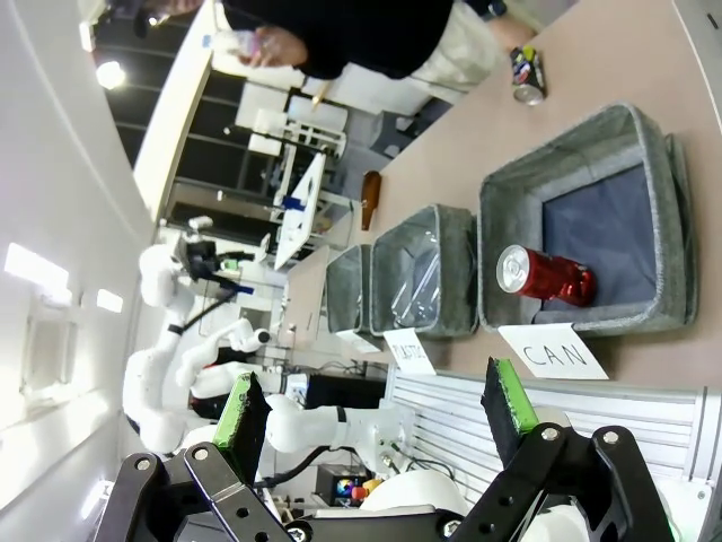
spatial distance the surface at (592, 394) to the surface at (514, 80): 470 mm.
spatial distance the surface at (431, 446) to the surface at (111, 121): 3635 mm.
spatial distance the surface at (463, 444) to the surface at (147, 315): 4746 mm.
depth to the surface at (463, 444): 782 mm.
